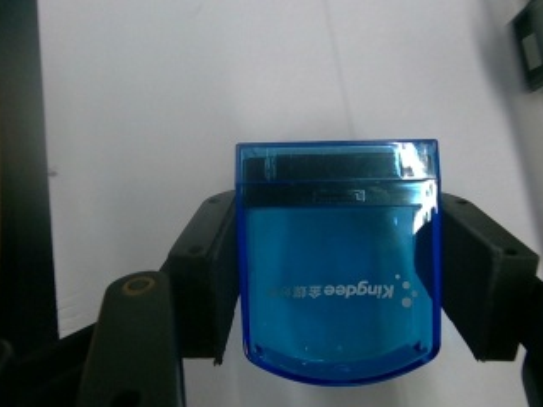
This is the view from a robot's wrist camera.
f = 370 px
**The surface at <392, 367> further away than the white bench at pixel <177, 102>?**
no

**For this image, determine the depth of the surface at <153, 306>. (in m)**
0.062 m

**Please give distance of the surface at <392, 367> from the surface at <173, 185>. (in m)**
0.094 m

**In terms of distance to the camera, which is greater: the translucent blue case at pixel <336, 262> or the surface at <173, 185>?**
the surface at <173, 185>

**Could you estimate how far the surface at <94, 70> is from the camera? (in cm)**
14.3 cm

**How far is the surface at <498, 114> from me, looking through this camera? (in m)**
0.127 m

